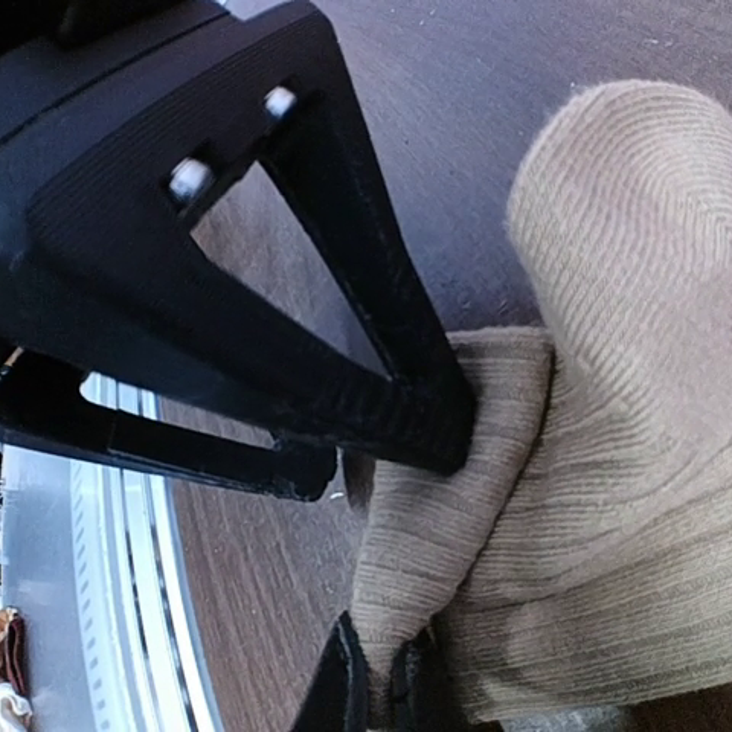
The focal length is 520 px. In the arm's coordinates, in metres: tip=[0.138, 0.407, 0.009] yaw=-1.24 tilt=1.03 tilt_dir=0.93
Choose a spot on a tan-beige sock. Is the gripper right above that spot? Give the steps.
Tan-beige sock: at (656, 487)
Spot straight below the gripper: (397, 636)
Offset right in the image ≈ 0.055 m
Offset up in the image ≈ 0.024 m
Image right, in the arm's axes = (cos(yaw), sin(yaw)) = (cos(-1.24), sin(-1.24)) = (0.325, -0.946)
Image up, in the arm's axes = (-sin(yaw), cos(yaw)) = (0.946, 0.325)
Move = offset right × image right + offset up × image up = 0.055 × (0.325, -0.946) + 0.024 × (0.946, 0.325) = (0.041, -0.044) m
New position = tip + move = (0.138, 0.407) + (0.041, -0.044) = (0.179, 0.363) m
Distance to move = √(0.041² + (-0.044)²) = 0.060 m
Lined up (within 0.02 m)? 0.060 ≥ 0.02, so no
